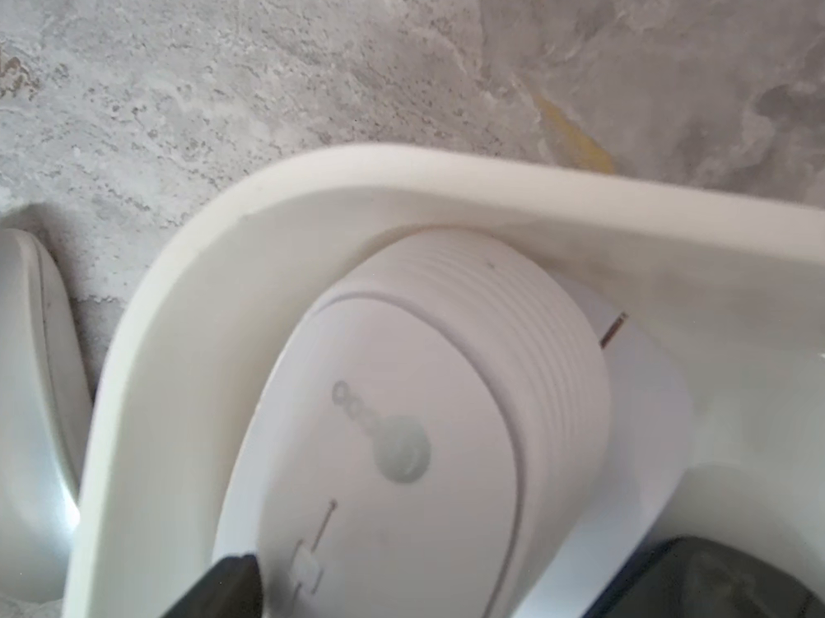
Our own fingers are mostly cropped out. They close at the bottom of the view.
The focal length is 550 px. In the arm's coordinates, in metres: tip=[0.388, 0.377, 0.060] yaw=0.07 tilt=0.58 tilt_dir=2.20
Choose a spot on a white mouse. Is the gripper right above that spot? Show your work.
White mouse: pixel (412, 467)
Spot straight below the gripper: (474, 585)
Error right in the picture: about -0.006 m
Error up in the picture: about 0.021 m
Picture right, in the arm's axes = (cos(yaw), sin(yaw)) = (cos(0.07), sin(0.07)) = (0.998, 0.070)
Picture up, in the arm's axes = (-sin(yaw), cos(yaw)) = (-0.070, 0.998)
Move = error right * picture right + error up * picture up = -0.006 * (0.998, 0.070) + 0.021 * (-0.070, 0.998) = (-0.007, 0.021) m
New position = tip + move = (0.388, 0.377) + (-0.007, 0.021) = (0.381, 0.398) m
Distance to move = sqrt((-0.007)^2 + 0.021^2) = 0.022 m
Lined up (within 0.02 m)? 0.022 >= 0.02, so no
